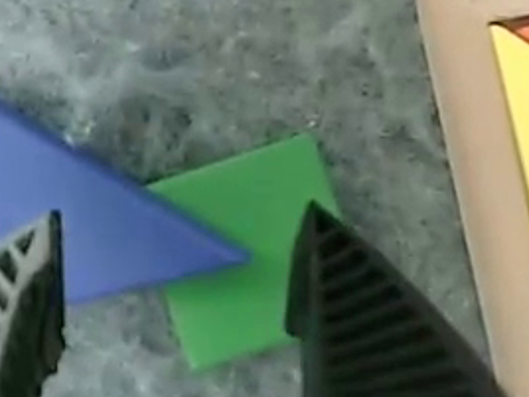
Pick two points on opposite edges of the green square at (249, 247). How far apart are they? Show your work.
Physical span ≈ 3.5 cm
Edge pixels: (222, 161), (280, 344)
Span in pixels = √((280 - 222)² + (344 - 161)²) = 192 px
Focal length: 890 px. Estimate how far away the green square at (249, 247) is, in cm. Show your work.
Distance = focal length · physical span / span in pixels = 890 · 3.5 / 192 = 16.2 cm
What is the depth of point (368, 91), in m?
0.177
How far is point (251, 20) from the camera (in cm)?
17.7
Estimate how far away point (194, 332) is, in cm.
16.5
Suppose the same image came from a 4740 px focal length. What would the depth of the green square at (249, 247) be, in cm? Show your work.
Distance = focal length · physical span / span in pixels = 4740 · 3.5 / 192 = 86.4 cm
